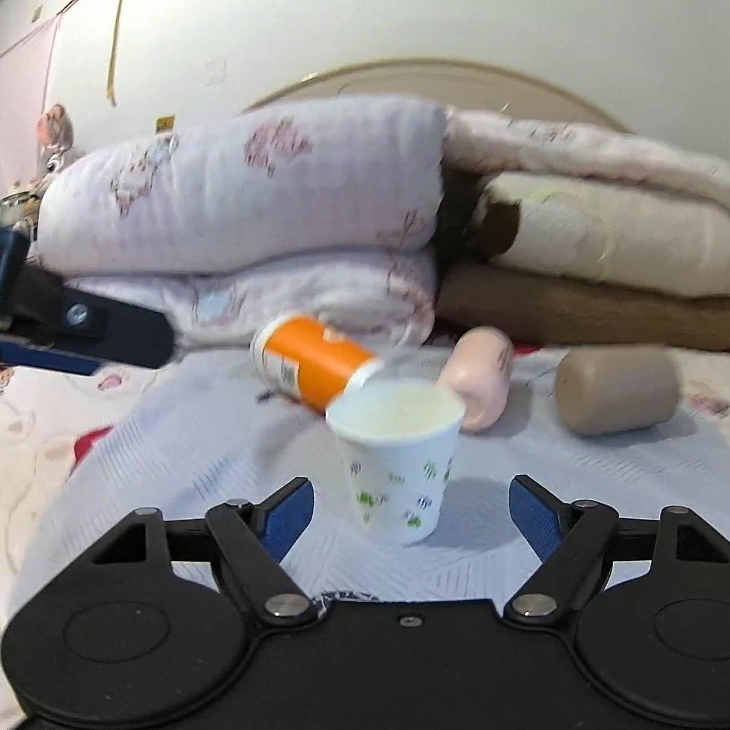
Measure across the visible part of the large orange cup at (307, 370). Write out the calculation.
Physical size: about 7.2 cm
Edge pixels: (292, 396), (332, 328)
Size in pixels = sqrt((332 - 292)^2 + (396 - 328)^2) = 79 px
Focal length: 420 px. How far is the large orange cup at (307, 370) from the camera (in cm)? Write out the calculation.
Depth = focal length * physical size / size in pixels = 420 * 7.2 / 79 = 38.3 cm
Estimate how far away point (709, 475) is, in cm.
28.4
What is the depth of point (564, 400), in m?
0.35
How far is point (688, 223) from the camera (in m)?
0.50
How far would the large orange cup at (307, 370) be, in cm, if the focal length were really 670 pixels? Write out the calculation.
Depth = focal length * physical size / size in pixels = 670 * 7.2 / 79 = 61.1 cm
